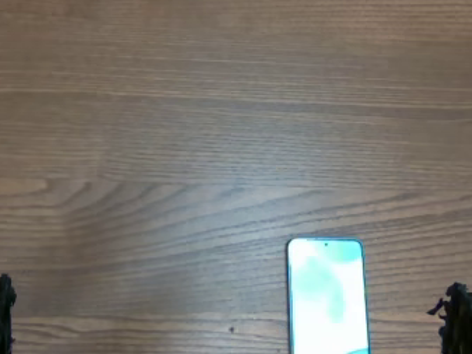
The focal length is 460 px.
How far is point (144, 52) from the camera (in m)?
0.477
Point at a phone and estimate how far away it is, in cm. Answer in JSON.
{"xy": [325, 260], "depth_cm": 43.8}
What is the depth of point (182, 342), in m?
0.409
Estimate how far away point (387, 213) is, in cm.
46.8
